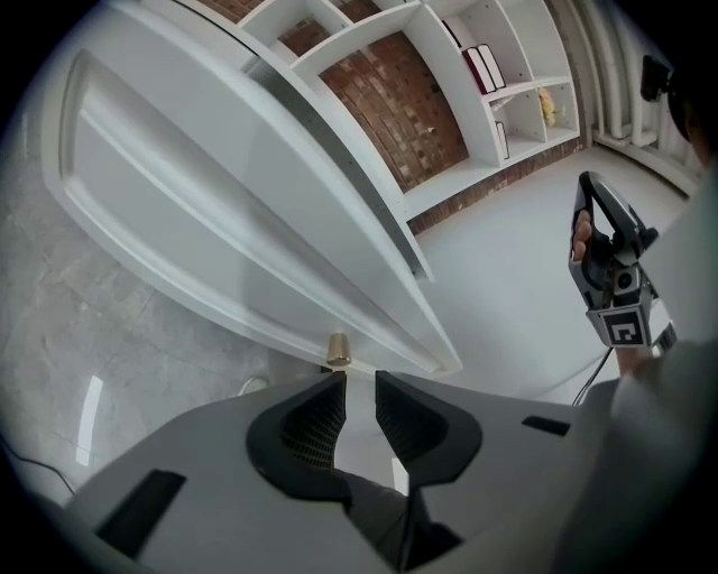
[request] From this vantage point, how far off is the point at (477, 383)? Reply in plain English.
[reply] Estimated at 491 mm.
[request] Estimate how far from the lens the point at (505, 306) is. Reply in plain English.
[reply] The camera is 568 mm from the point at (505, 306).
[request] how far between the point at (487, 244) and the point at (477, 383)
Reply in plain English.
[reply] Estimated: 672 mm.
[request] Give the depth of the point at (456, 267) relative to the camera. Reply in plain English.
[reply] The depth is 803 mm.
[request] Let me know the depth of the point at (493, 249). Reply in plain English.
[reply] Close to 716 mm.
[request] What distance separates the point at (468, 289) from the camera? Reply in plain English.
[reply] Roughly 707 mm.
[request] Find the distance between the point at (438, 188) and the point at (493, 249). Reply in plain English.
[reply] roughly 410 mm
